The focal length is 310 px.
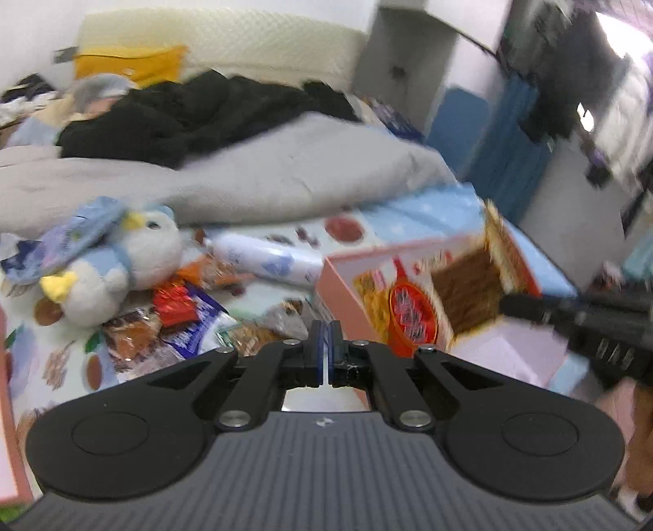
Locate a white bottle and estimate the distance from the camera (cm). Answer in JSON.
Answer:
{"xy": [265, 257], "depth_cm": 47.7}

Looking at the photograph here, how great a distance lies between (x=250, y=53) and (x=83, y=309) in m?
1.723

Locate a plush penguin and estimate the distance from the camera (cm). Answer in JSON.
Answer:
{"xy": [123, 266], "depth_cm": 34.4}

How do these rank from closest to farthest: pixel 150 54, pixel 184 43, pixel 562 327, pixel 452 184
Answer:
pixel 562 327
pixel 452 184
pixel 150 54
pixel 184 43

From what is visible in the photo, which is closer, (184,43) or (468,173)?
(184,43)

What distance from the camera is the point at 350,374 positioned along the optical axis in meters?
0.102

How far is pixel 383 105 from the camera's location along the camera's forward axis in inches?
80.84

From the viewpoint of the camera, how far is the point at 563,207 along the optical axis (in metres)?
1.820

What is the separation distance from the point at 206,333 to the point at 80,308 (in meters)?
0.176

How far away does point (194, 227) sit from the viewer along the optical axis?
21.92 inches

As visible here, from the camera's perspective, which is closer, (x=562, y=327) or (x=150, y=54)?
(x=562, y=327)

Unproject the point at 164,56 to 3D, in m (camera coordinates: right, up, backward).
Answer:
(-0.844, 1.040, -1.174)

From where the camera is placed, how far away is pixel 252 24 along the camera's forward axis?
1.360 m

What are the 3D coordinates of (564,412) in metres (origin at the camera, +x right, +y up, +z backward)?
(0.054, -0.036, -0.047)

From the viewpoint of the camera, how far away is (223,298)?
0.448m

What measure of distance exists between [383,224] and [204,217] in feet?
1.346

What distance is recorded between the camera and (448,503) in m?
0.034

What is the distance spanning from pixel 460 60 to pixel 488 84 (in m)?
0.407

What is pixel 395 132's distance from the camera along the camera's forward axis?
1.855 metres
